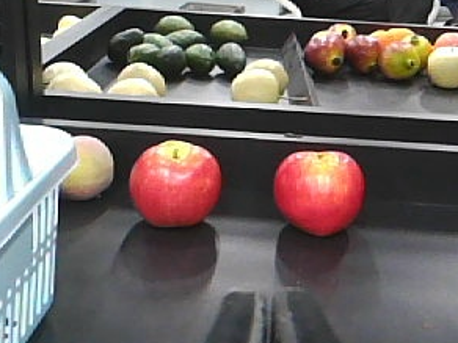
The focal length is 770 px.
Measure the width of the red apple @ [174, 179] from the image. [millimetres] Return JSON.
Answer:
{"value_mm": 97}
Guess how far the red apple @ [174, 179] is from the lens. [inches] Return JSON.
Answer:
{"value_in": 31.4}
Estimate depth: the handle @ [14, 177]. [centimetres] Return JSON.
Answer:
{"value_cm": 53.0}
